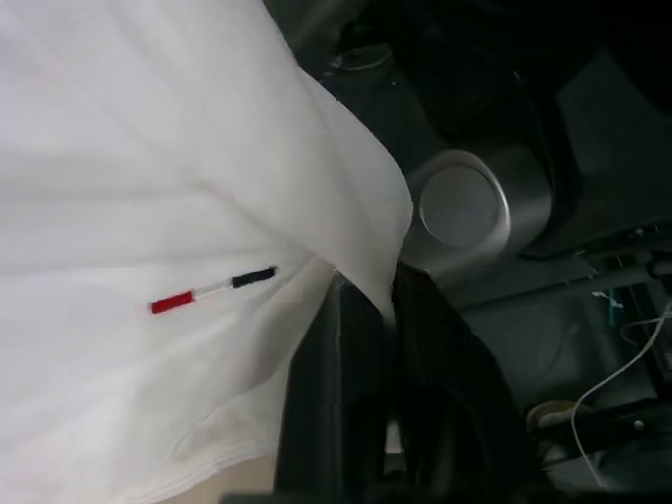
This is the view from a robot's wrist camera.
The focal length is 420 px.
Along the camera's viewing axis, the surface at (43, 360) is 126 millimetres out.
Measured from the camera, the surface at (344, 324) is 69 millimetres away.
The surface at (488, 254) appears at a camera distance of 312 millimetres.
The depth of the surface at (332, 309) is 72 millimetres.
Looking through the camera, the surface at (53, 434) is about 123 millimetres away.
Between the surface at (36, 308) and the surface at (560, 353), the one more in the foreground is the surface at (36, 308).
